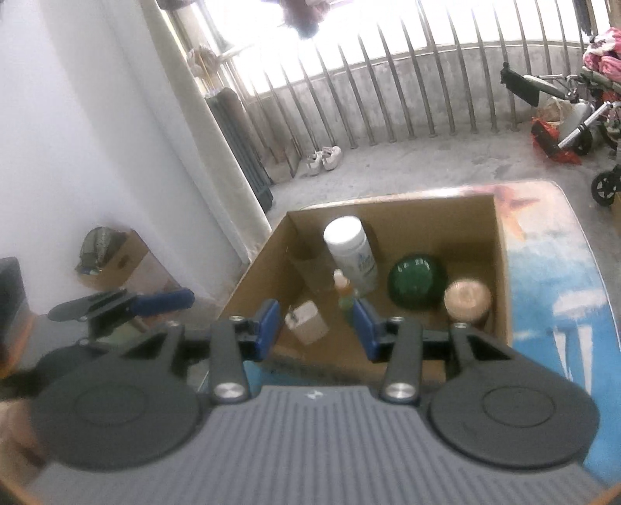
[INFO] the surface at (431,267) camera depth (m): 0.345
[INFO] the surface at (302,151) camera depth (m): 2.335
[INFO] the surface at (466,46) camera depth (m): 1.333
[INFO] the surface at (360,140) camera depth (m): 2.129
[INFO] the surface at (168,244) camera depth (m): 1.127
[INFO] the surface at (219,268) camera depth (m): 1.341
